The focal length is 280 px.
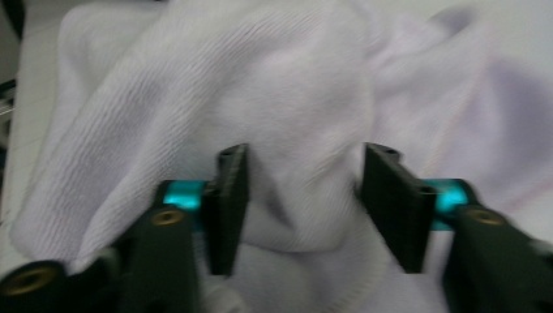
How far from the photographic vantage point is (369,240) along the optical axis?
0.326 ft

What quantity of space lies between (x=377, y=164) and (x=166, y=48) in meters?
0.08

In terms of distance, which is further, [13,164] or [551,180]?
[13,164]

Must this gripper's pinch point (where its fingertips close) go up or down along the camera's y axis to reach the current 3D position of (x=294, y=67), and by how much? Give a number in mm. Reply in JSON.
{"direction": "up", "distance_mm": 40}

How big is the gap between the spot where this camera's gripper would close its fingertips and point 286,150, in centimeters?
1.3

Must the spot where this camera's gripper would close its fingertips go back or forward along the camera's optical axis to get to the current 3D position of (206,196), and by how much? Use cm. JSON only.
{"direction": "back", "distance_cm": 4.0}

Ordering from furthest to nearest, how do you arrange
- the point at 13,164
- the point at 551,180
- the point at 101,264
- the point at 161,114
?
1. the point at 13,164
2. the point at 551,180
3. the point at 161,114
4. the point at 101,264

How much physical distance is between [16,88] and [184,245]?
0.27 m

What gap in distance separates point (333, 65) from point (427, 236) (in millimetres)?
74

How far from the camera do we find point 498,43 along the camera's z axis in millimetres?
170

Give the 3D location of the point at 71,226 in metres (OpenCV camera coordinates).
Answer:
(-0.069, 0.023, 0.094)

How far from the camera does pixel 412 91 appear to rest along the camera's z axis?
0.496ft

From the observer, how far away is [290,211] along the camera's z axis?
0.10 metres

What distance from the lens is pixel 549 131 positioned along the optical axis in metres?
0.14

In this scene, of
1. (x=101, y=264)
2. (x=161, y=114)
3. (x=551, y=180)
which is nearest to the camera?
(x=101, y=264)

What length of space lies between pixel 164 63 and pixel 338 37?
7.3 centimetres

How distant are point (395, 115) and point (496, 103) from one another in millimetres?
57

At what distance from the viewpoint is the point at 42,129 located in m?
0.20

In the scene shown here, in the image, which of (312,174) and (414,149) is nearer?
(312,174)

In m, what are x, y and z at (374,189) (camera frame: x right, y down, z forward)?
(0.031, 0.011, 0.090)

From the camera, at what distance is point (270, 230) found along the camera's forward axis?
10.2 cm

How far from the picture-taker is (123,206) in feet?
0.30

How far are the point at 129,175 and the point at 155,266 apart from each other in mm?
52

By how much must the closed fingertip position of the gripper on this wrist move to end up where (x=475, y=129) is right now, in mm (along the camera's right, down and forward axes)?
(93, -20, 32)

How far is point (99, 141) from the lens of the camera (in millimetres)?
92

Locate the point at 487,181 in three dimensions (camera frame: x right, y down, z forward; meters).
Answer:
(0.100, 0.012, 0.133)
